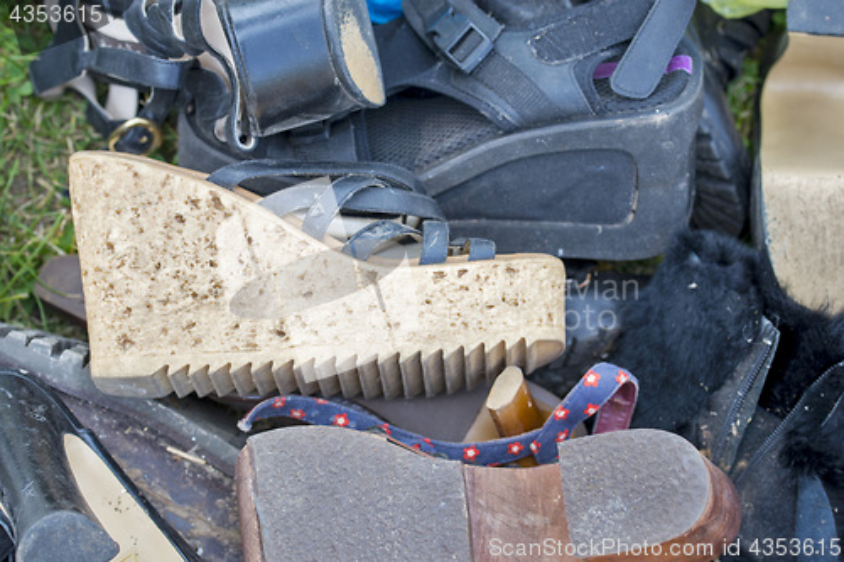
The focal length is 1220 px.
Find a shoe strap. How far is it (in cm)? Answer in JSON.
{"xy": [539, 444], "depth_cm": 58.7}
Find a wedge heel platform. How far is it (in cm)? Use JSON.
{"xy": [286, 297], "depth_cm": 57.8}
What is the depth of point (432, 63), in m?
0.637
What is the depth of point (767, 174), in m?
0.660
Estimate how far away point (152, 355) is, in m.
0.582
